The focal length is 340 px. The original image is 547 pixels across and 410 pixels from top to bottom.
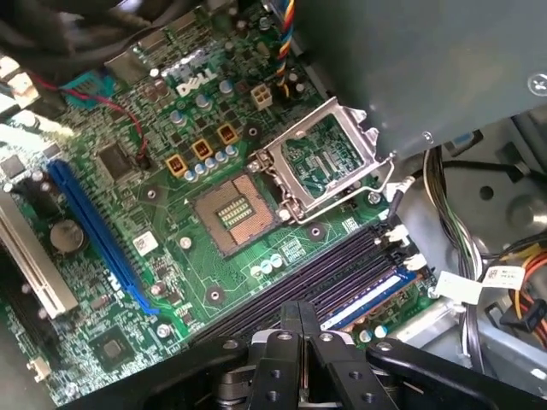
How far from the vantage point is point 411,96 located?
143mm

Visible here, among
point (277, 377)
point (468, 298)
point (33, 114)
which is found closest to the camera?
point (277, 377)

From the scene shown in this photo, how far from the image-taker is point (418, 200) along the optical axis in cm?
22.4

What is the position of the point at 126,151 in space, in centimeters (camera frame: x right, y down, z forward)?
(-9.3, -3.6, 21.1)

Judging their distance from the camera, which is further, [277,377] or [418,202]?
[418,202]

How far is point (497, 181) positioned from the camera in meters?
0.228

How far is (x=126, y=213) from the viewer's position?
0.211m

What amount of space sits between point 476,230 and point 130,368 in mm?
243

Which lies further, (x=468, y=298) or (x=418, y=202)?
(x=418, y=202)

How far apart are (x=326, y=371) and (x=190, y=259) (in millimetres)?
136

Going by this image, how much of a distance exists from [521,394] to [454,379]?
14 millimetres

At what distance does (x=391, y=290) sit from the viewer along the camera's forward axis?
18.6cm

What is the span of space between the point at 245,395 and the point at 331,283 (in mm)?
113

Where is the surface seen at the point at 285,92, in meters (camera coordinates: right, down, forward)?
(0.007, -0.066, 0.192)

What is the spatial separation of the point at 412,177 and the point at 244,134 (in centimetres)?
10.9

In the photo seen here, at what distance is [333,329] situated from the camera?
18.7 cm

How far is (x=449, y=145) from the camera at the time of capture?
22.7 cm

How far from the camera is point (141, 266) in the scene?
0.210m

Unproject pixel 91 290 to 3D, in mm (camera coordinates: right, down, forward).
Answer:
(-114, 51, 209)

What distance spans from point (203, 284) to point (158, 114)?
111 mm

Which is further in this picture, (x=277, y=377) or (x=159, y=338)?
(x=159, y=338)

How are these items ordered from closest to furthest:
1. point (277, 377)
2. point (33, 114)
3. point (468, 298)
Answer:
point (277, 377) → point (468, 298) → point (33, 114)

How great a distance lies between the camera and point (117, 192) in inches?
8.30
